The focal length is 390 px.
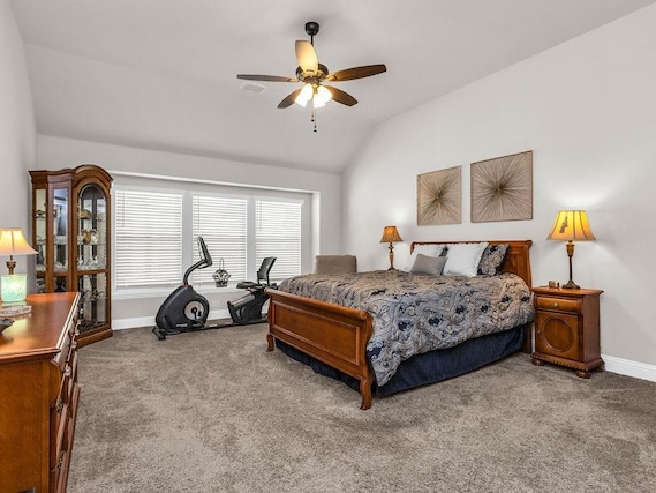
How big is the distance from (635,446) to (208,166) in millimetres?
5483

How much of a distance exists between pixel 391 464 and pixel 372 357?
0.77m

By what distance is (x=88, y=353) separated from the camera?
401 cm

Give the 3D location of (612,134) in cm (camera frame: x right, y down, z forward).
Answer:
(258, -101, 357)

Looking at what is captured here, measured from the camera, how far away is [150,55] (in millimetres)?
3991

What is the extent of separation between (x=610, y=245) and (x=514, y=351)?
134cm

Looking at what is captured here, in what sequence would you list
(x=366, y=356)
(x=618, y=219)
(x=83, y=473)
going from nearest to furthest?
1. (x=83, y=473)
2. (x=366, y=356)
3. (x=618, y=219)

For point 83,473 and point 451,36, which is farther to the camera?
point 451,36

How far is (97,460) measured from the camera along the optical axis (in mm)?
2054

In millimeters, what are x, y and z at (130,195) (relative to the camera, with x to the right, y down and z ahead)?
(-2765, -711, 5428)

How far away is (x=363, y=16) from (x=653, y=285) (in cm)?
335

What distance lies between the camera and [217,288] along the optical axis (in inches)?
240

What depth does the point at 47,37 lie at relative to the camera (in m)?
3.62

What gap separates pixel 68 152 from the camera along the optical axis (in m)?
4.82

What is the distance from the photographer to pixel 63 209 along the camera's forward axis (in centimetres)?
429

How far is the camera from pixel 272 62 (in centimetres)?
415

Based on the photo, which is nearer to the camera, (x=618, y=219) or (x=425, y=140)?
(x=618, y=219)

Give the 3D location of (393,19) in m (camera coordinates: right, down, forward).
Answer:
(0.57, -1.98, 3.40)

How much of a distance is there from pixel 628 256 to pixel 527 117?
1.74 m

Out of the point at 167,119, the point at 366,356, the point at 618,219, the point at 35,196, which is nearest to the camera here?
the point at 366,356

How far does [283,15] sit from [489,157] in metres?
2.78

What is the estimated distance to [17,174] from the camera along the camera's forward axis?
12.0 feet
